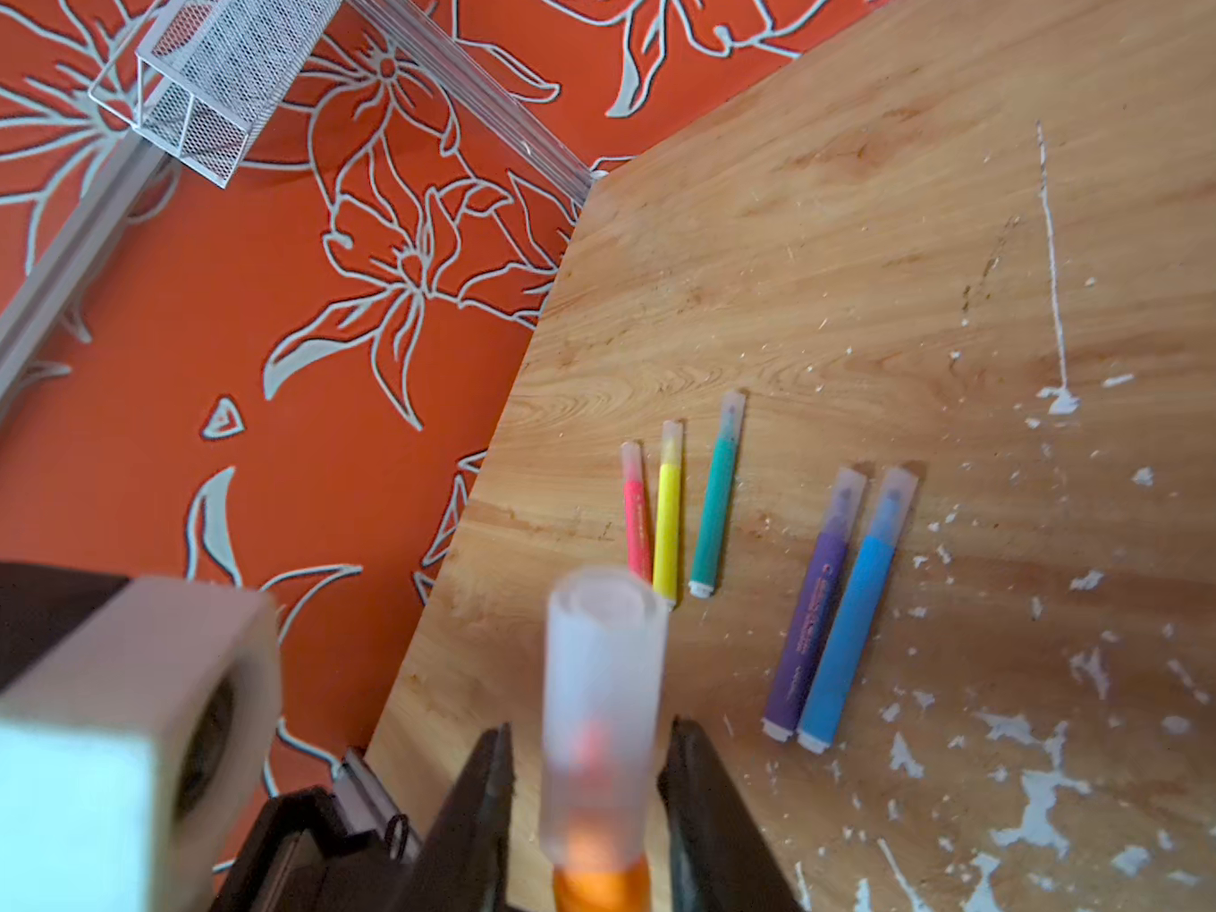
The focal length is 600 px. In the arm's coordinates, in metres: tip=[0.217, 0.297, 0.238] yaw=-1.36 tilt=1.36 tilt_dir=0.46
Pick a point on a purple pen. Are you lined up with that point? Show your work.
Purple pen: pixel (811, 607)
Spot straight below the gripper: (1097, 900)
Offset right in the picture ~ -0.064 m
Offset up in the picture ~ 0.118 m
Picture right, in the arm's axes = (cos(yaw), sin(yaw)) = (cos(-1.36), sin(-1.36)) = (0.209, -0.978)
Picture up, in the arm's axes = (-sin(yaw), cos(yaw)) = (0.978, 0.209)
Move = offset right * picture right + offset up * picture up = -0.064 * (0.209, -0.978) + 0.118 * (0.978, 0.209) = (0.102, 0.087) m
Goal = tip + move = (0.217, 0.297) + (0.102, 0.087) = (0.319, 0.384) m
Distance to move = sqrt(0.102**2 + 0.087**2) = 0.134 m
Lined up (within 0.02 m)? 0.134 >= 0.02, so no
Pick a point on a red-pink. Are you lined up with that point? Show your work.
Red-pink: pixel (637, 513)
Spot straight below the gripper: (1097, 900)
Offset right in the picture ~ -0.176 m
Offset up in the picture ~ 0.232 m
Picture right, in the arm's axes = (cos(yaw), sin(yaw)) = (cos(-1.36), sin(-1.36)) = (0.209, -0.978)
Picture up, in the arm's axes = (-sin(yaw), cos(yaw)) = (0.978, 0.209)
Move = offset right * picture right + offset up * picture up = -0.176 * (0.209, -0.978) + 0.232 * (0.978, 0.209) = (0.190, 0.221) m
Goal = tip + move = (0.217, 0.297) + (0.190, 0.221) = (0.407, 0.518) m
Distance to move = sqrt(0.190**2 + 0.221**2) = 0.291 m
Lined up (within 0.02 m)? 0.291 >= 0.02, so no
